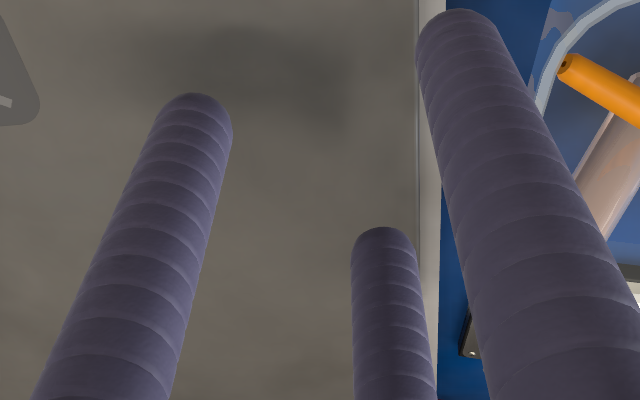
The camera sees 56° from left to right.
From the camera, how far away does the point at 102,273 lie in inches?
3.39

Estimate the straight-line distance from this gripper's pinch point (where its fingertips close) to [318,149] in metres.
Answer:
0.05

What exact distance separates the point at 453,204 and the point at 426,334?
2.30 inches

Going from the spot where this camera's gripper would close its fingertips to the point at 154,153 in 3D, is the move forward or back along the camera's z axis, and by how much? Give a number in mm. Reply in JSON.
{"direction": "back", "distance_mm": 31}

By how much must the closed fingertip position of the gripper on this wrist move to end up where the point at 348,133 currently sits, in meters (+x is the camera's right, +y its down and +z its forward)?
(0.003, -0.006, 0.046)

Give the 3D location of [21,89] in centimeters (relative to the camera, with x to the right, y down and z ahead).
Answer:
(-9.0, -3.3, 17.9)

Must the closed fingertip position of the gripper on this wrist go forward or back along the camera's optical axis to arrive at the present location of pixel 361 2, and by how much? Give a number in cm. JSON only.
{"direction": "forward", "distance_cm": 2.0}

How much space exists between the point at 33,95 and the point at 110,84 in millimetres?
25

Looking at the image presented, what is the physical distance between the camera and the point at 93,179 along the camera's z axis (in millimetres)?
201

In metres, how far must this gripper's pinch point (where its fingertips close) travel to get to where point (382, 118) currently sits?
0.05

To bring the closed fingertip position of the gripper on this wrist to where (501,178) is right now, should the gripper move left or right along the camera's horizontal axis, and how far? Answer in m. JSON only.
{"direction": "right", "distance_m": 0.017}

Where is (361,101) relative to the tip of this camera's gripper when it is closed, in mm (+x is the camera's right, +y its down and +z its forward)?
(7, -15, 39)

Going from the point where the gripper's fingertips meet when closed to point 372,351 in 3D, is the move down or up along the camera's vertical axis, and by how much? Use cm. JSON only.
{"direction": "down", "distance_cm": 4.6}

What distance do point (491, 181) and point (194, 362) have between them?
0.715 feet

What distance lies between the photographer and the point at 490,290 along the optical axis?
0.06 metres

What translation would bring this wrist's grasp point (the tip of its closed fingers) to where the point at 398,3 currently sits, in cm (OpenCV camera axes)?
(1.6, -3.8, 2.0)

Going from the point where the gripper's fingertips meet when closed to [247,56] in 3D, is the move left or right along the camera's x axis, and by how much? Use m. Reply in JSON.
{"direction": "left", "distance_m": 0.026}

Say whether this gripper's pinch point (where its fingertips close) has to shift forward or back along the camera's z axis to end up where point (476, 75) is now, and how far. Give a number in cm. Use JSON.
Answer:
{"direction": "back", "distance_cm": 4.8}

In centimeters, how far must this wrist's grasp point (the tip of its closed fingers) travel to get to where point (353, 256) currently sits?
3.0

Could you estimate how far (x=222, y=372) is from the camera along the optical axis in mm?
268
